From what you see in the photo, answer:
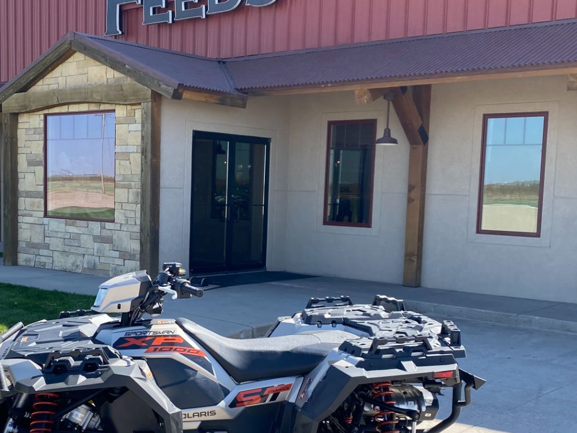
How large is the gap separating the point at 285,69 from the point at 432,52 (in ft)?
8.17

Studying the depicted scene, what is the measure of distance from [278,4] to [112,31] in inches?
167

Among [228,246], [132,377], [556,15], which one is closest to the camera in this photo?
[132,377]

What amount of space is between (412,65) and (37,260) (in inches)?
280

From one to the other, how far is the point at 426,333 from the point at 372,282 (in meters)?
9.80

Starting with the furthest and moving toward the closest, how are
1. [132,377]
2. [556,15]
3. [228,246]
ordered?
[228,246], [556,15], [132,377]

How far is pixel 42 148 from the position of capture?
14.2 metres

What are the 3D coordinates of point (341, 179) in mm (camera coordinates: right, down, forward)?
(852, -602, 14240)

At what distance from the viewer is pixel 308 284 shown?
13149 millimetres

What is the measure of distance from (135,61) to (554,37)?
569 centimetres

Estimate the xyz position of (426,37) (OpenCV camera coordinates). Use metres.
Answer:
(1.99, -2.60, 12.86)

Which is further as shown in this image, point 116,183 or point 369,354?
point 116,183

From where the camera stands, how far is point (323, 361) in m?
3.55

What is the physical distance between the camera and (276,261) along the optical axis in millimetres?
15048

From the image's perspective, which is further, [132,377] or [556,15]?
[556,15]

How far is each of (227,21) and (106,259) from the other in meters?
5.12

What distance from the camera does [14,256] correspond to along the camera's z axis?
1459cm

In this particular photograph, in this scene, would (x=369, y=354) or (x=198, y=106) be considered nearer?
(x=369, y=354)

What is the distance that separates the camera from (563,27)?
11.5m

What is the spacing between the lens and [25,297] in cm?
1061

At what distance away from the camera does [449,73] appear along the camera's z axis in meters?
11.0

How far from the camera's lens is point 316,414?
3.31m

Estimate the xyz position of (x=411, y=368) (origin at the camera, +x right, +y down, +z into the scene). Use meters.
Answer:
(0.49, 0.62, 3.46)
